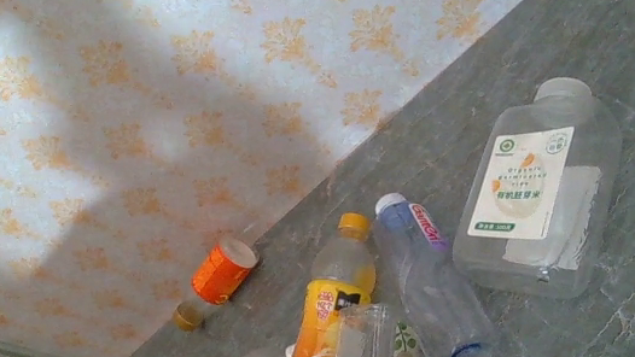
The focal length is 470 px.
Viewing this image upside down (turned, not mirrored), which side of the orange juice bottle near (321, 340) is the stubby orange bottle near (222, 271) on, left or right?
[A] right
[B] left
[A] right
Which direction, left or right, must x grow across the image so that the stubby orange bottle near (222, 271) gets a larger x than the slim blue-lettered bottle near (425, 268)?
[A] right
[B] left
[B] left
Someone named the side of the orange juice bottle near (321, 340) that the slim blue-lettered bottle near (425, 268) is on and got it right. Which side did they name, left or right?
[A] left
[B] right
[B] right
